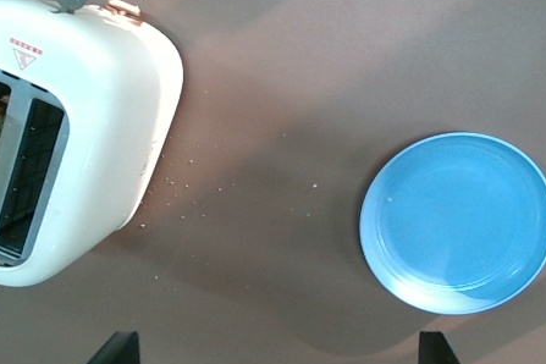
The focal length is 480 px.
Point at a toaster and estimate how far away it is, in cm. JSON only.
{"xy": [88, 77], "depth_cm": 33.0}
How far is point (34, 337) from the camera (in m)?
0.573
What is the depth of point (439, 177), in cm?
49.5
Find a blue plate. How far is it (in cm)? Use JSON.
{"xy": [459, 211], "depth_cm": 50.3}
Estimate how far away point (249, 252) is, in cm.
53.1
